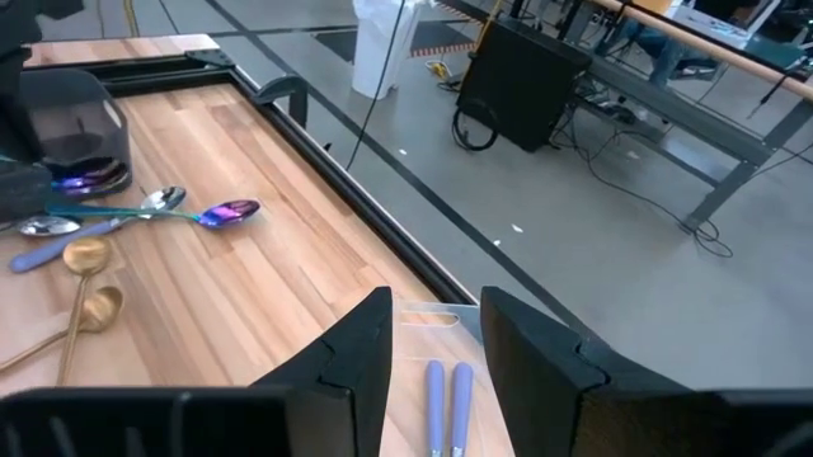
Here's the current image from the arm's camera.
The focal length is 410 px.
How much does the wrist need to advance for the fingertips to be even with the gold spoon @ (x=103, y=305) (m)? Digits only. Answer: 0.227
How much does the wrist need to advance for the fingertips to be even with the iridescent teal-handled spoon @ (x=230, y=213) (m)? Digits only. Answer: 0.344
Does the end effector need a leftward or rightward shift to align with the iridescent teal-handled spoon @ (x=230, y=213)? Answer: left
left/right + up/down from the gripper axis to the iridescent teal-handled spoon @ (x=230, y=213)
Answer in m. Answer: left: 0.207; down: 0.089
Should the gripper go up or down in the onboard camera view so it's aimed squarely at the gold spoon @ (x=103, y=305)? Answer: down
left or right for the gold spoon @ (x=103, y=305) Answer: left
